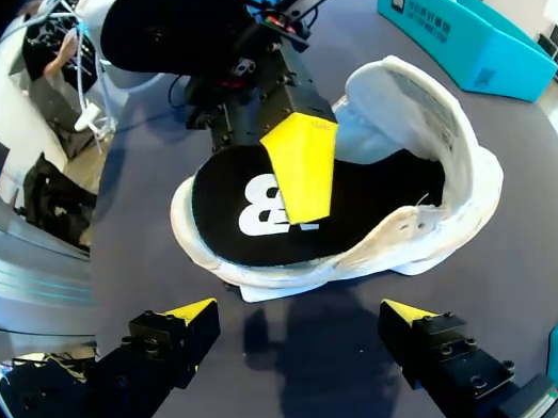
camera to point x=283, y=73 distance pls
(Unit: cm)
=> About 8.2 cm.
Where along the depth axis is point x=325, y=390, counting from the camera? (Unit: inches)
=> About 6.0 in.
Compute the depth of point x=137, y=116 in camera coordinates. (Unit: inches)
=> About 13.8 in.
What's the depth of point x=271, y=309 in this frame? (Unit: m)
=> About 0.189 m.
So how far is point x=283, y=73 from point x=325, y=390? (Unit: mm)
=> About 236 mm.
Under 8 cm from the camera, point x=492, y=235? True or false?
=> False.
